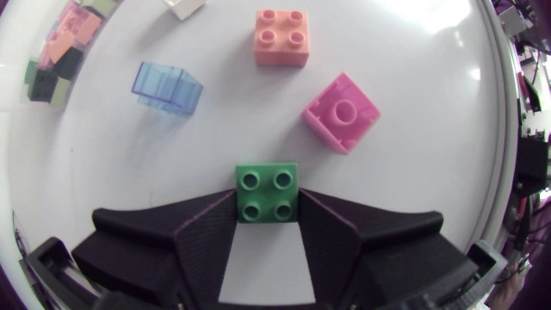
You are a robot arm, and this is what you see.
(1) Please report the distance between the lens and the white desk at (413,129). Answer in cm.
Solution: roughly 11.4 cm
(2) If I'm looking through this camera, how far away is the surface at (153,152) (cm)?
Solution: roughly 11.7 cm
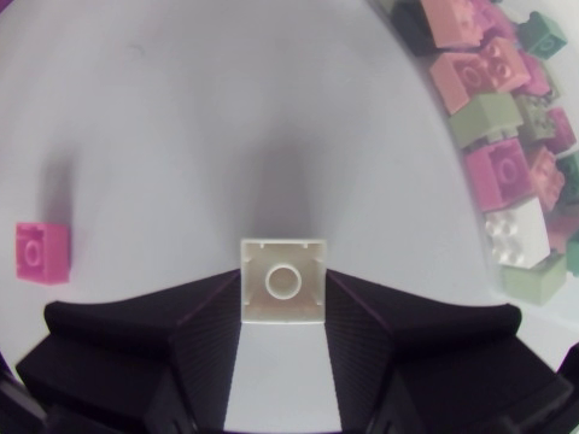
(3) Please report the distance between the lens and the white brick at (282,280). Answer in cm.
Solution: roughly 10.4 cm
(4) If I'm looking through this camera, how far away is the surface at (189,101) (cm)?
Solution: roughly 12.9 cm
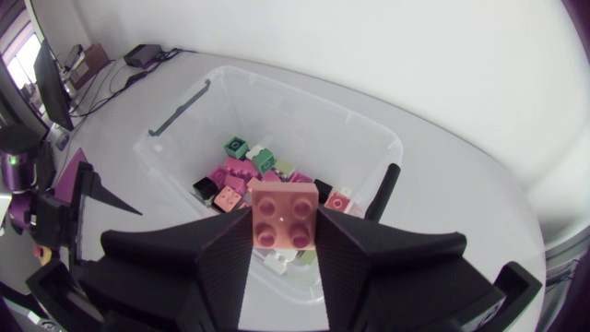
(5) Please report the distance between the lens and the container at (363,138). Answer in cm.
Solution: roughly 22.6 cm
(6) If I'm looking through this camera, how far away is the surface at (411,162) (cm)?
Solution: roughly 37.8 cm
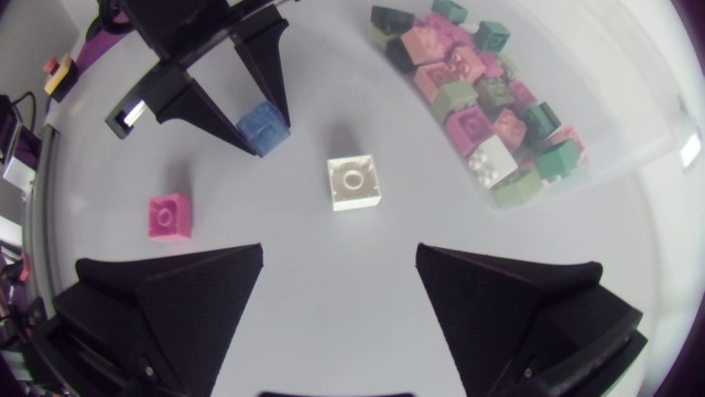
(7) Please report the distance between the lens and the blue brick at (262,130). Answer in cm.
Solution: roughly 17.1 cm
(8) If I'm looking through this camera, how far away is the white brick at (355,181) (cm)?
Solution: roughly 16.7 cm
